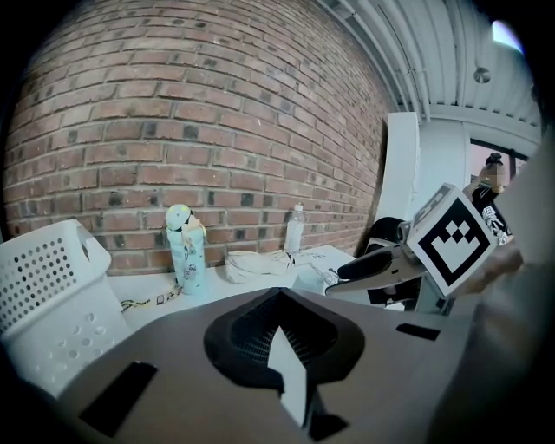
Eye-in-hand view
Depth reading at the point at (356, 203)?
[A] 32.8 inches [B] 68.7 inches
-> [A] 32.8 inches
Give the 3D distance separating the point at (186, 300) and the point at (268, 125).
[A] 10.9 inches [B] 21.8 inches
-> [B] 21.8 inches
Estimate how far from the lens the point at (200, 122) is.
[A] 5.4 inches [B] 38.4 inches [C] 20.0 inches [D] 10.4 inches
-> [D] 10.4 inches
